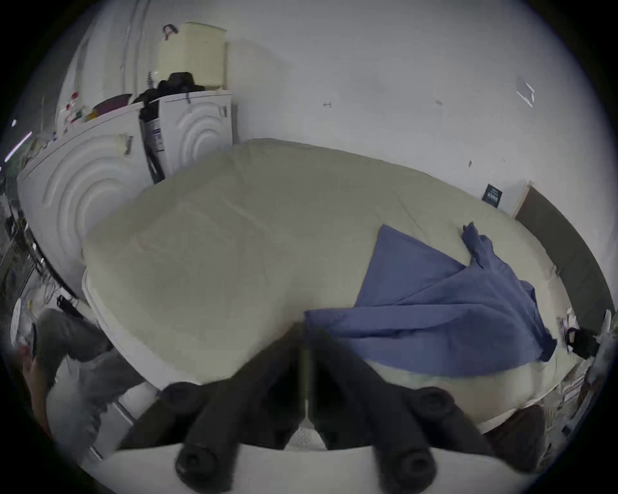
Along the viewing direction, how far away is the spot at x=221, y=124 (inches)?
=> 33.7
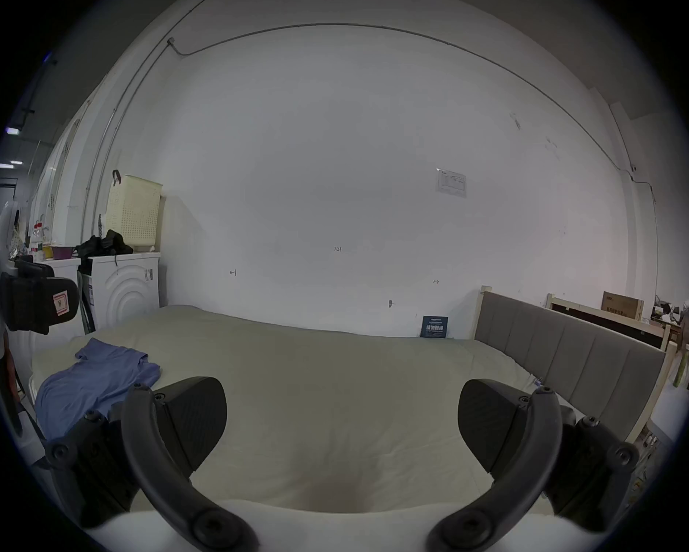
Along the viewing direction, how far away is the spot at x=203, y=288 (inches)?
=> 47.5
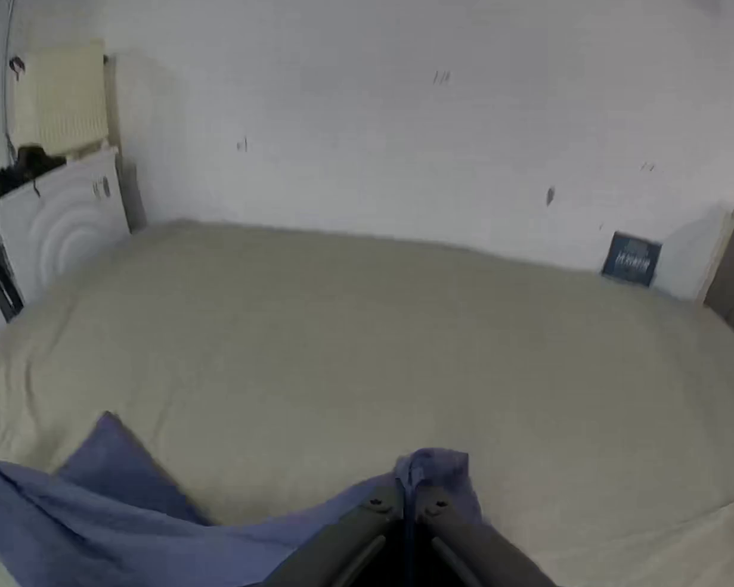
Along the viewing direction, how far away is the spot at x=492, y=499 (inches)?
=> 12.3
